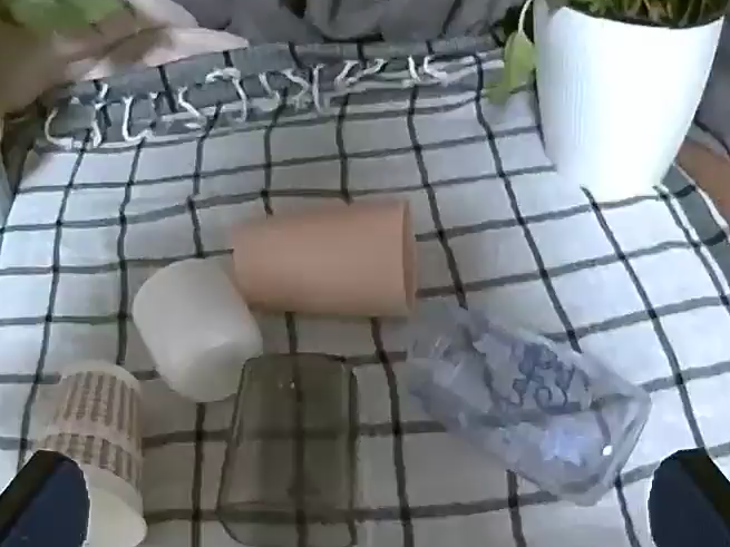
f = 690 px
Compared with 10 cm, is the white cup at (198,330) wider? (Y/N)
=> N
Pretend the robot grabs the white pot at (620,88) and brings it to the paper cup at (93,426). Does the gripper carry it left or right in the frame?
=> left
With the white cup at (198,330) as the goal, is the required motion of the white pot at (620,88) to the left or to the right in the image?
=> left
